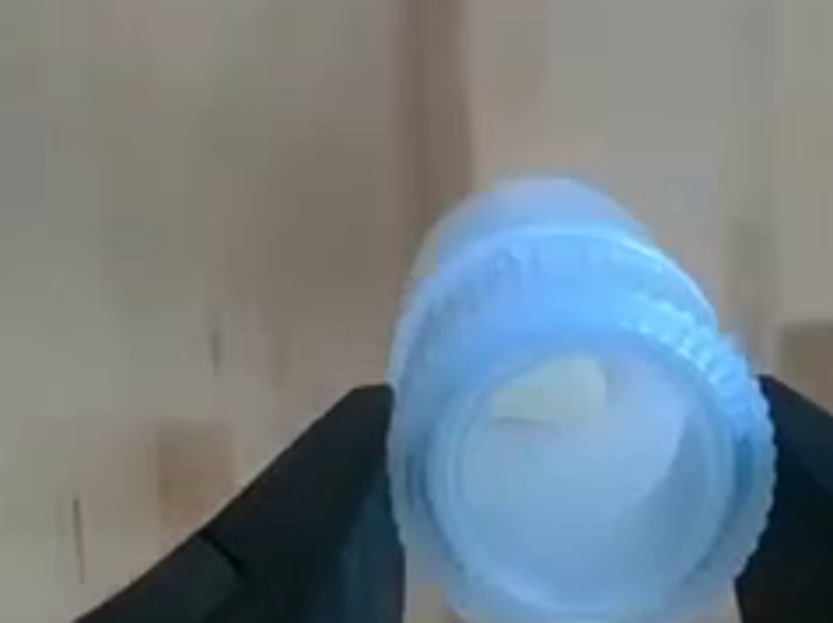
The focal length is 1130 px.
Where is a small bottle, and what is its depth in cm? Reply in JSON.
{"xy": [582, 421], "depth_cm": 9.3}
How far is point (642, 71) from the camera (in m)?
0.166
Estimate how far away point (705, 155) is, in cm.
16.7
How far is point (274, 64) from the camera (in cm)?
17.4
